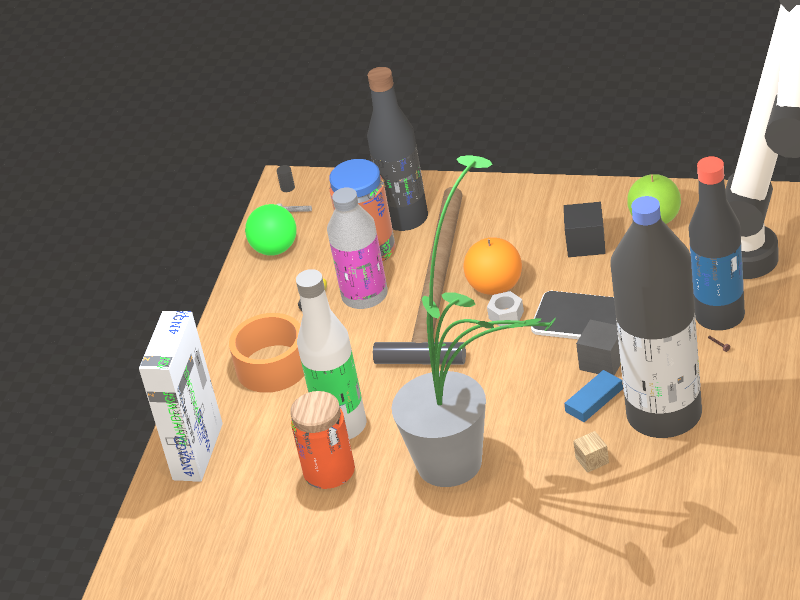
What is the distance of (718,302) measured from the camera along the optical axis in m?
2.64

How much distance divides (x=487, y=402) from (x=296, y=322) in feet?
0.86

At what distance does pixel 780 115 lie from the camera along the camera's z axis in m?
2.47

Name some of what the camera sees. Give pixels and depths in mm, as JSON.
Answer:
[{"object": "ball", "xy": [270, 229], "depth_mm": 2851}, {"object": "block", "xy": [591, 451], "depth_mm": 2513}]

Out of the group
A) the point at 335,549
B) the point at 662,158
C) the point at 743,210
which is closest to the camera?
the point at 335,549

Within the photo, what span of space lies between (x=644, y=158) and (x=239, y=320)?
1.47 m

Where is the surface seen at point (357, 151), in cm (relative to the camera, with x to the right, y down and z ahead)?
(-8.1, -28.3, 423.5)

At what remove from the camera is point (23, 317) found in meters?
4.01

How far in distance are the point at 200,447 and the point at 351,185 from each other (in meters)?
0.40

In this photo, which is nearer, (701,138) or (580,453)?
(580,453)

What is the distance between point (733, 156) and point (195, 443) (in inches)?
69.30

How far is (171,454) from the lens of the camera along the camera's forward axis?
2582mm

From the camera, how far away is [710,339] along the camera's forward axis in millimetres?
2657

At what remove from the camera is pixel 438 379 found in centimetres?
247.6

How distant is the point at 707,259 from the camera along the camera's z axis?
102.39 inches

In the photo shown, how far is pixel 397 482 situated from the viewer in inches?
100.77

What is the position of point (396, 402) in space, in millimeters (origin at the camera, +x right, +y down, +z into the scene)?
(-4, 116, 2519)

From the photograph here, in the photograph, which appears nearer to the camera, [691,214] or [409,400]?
[409,400]
